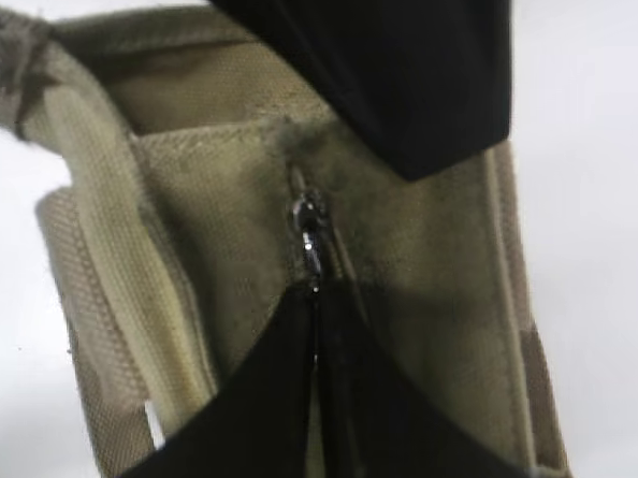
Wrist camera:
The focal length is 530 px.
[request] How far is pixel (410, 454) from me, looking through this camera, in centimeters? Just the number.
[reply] 6
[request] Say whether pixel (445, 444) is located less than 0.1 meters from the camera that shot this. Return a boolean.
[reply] True
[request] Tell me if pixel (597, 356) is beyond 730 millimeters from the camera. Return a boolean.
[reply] False
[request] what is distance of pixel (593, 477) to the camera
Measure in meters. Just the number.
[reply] 0.30
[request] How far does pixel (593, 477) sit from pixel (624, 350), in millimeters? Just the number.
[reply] 74
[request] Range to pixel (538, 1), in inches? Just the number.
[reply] 13
